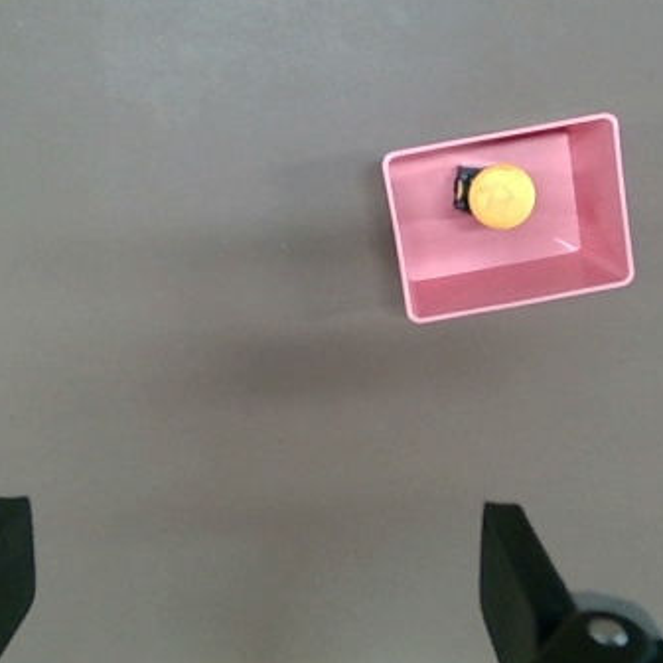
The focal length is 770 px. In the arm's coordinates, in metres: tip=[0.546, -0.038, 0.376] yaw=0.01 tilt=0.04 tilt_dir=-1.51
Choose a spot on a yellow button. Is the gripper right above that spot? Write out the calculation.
Yellow button: pixel (500, 196)
Spot straight below the gripper: (293, 246)
Error right in the image: about 0.123 m
Error up in the image: about 0.042 m
Image right, in the arm's axes = (cos(yaw), sin(yaw)) = (cos(0.01), sin(0.01)) = (1.000, 0.010)
Image up, in the arm's axes = (-sin(yaw), cos(yaw)) = (-0.010, 1.000)
Move = error right * image right + error up * image up = 0.123 * (1.000, 0.010) + 0.042 * (-0.010, 1.000) = (0.123, 0.043) m
New position = tip + move = (0.546, -0.038) + (0.123, 0.043) = (0.669, 0.005) m
Length of the move = sqrt(0.123^2 + 0.043^2) = 0.130 m
Lined up (within 0.02 m)? 0.130 >= 0.02, so no
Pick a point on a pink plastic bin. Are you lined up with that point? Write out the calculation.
Pink plastic bin: pixel (464, 269)
Spot straight below the gripper: (293, 246)
Error right in the image: about 0.121 m
Error up in the image: about -0.017 m
Image right, in the arm's axes = (cos(yaw), sin(yaw)) = (cos(0.01), sin(0.01)) = (1.000, 0.010)
Image up, in the arm's axes = (-sin(yaw), cos(yaw)) = (-0.010, 1.000)
Move = error right * image right + error up * image up = 0.121 * (1.000, 0.010) + (-0.017) * (-0.010, 1.000) = (0.121, -0.016) m
New position = tip + move = (0.546, -0.038) + (0.121, -0.016) = (0.667, -0.054) m
Length of the move = sqrt(0.121^2 + (-0.016)^2) = 0.122 m
Lined up (within 0.02 m)? 0.122 >= 0.02, so no
